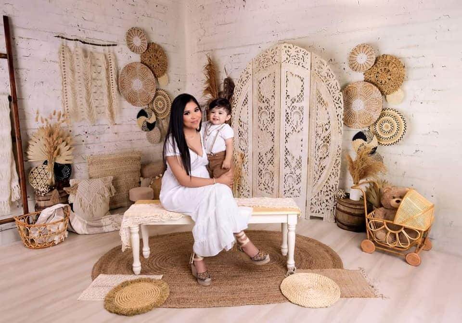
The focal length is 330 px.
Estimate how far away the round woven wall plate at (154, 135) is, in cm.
498.0
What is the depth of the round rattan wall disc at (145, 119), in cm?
488.7
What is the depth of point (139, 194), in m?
4.242
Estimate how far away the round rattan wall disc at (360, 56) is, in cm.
358.2
